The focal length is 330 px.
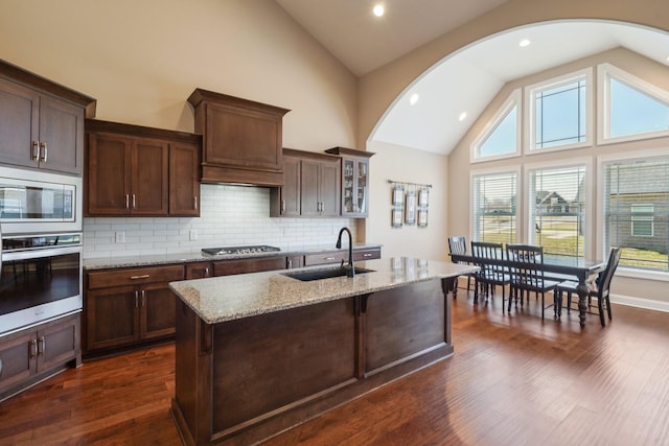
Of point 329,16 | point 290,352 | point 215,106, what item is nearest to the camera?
point 290,352

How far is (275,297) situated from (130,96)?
10.5 ft

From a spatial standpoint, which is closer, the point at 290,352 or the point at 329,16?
the point at 290,352

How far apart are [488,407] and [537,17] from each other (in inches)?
153

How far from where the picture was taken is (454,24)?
4.26 metres

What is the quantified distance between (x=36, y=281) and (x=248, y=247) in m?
2.22

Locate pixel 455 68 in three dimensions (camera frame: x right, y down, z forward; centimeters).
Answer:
(201, -258, 542)

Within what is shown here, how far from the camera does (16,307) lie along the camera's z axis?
2.41m

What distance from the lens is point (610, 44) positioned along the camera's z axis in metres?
5.03

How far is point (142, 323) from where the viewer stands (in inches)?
128

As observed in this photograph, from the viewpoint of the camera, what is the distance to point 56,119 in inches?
105

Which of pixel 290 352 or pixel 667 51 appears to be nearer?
pixel 290 352

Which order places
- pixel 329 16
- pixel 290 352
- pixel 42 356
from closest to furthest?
pixel 290 352, pixel 42 356, pixel 329 16

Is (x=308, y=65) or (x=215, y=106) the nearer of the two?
(x=215, y=106)

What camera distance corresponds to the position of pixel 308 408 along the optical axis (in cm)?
221

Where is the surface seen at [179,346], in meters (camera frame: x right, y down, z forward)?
(-1.04, 0.83, 2.18)

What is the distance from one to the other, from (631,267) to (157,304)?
6723mm

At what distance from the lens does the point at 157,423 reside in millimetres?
2150

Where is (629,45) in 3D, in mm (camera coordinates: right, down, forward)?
(4361, -2624, 4805)

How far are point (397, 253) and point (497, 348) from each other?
3078mm

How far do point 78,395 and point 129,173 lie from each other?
2.03 metres

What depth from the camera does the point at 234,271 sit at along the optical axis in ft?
12.3

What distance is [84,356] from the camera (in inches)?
119
